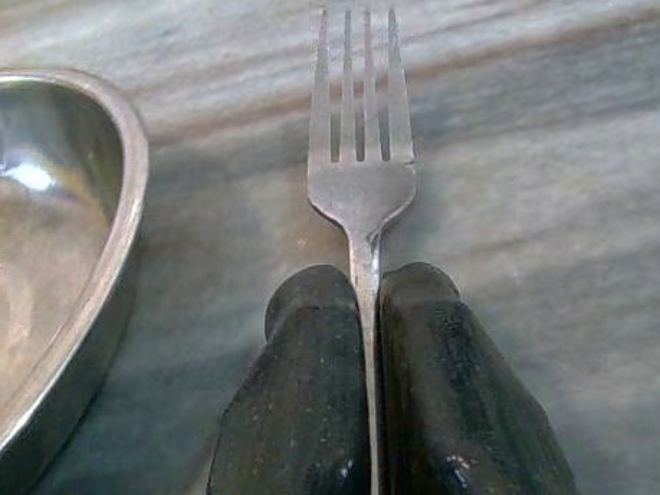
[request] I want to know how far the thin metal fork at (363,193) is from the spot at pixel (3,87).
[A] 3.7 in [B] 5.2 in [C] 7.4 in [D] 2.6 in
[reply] A
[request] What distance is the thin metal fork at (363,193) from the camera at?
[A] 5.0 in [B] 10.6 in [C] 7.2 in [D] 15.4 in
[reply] A
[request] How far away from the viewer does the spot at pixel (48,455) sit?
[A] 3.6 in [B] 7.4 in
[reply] A
